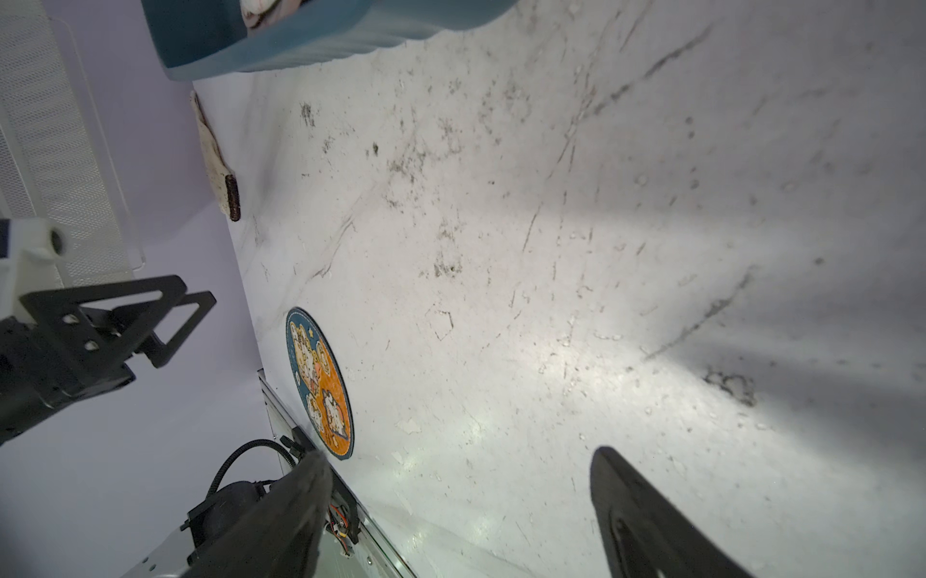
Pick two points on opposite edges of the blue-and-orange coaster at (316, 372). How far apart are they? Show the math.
Actual size ≈ 18.1 cm
Opposite edges: (297, 307), (342, 459)
Size in pixels = sqrt((342 - 297)^2 + (459 - 307)^2) = 159 px
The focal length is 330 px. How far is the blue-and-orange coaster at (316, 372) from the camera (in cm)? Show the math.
Distance from the camera = focal length * actual size / size in pixels = 330 * 18.1 / 159 = 37.6 cm
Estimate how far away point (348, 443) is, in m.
0.365
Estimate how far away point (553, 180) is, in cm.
12.8
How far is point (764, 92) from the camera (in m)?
0.083
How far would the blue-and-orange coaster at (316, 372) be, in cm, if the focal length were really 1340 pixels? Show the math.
Distance from the camera = focal length * actual size / size in pixels = 1340 * 18.1 / 159 = 152.5 cm
